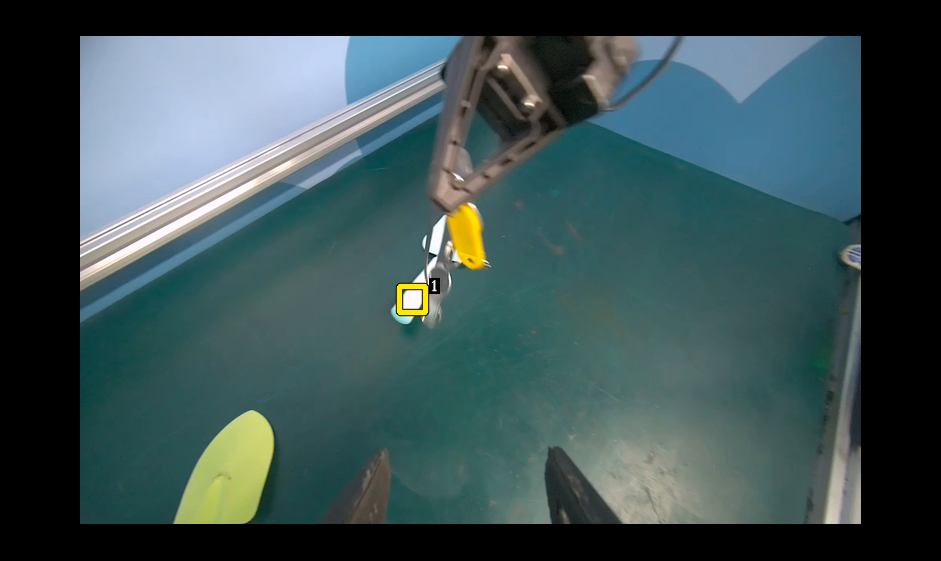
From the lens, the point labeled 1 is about thirty-two centimetres away.
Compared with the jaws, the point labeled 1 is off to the left.
